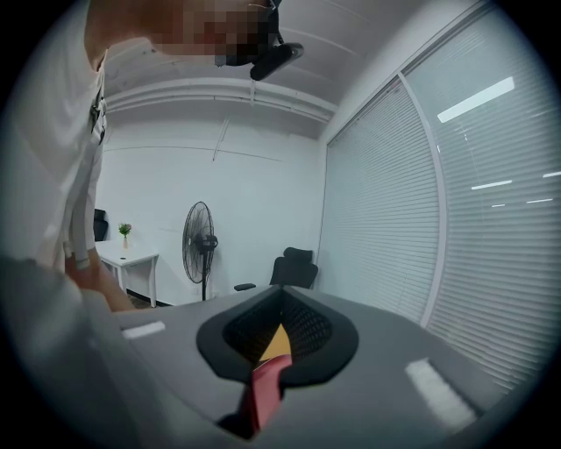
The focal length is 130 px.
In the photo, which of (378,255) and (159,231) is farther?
(159,231)

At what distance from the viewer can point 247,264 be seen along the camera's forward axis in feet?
4.939

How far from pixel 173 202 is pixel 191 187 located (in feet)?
1.007

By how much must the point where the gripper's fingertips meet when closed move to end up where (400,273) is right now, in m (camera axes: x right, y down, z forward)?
(0.600, 0.207, 0.403)

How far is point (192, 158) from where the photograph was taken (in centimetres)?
143.4

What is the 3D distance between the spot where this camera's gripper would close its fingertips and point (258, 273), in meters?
1.551

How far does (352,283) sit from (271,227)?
104.5 centimetres

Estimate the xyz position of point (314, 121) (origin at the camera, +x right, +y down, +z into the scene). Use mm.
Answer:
(508, -1585, 1773)

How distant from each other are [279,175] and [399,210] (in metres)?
1.345

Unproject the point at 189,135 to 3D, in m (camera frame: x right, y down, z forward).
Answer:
(-1.286, -1.201, 1.430)

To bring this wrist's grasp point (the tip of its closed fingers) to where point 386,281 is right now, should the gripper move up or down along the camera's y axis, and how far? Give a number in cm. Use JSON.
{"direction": "down", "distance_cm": 27.3}

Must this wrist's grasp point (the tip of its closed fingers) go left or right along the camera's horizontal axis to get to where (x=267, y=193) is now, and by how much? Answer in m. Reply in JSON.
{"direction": "left", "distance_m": 0.167}

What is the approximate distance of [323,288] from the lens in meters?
1.164

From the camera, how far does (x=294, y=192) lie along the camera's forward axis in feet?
5.386

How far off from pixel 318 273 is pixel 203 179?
5.645 ft

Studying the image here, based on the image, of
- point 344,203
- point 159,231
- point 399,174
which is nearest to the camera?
point 399,174

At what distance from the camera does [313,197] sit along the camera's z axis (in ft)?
5.522

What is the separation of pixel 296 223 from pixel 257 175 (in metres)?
0.765

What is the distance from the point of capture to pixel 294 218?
1624 millimetres

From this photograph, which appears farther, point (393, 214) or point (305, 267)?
point (305, 267)

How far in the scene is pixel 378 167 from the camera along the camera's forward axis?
28.72 inches

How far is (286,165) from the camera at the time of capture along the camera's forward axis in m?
1.643

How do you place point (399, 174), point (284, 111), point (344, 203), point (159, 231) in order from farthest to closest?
point (284, 111)
point (159, 231)
point (344, 203)
point (399, 174)

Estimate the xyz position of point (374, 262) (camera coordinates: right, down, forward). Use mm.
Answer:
(558, 248, 685)

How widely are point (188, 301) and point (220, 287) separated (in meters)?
0.502

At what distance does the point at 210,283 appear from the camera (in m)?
1.411

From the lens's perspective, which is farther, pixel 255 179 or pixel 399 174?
pixel 255 179
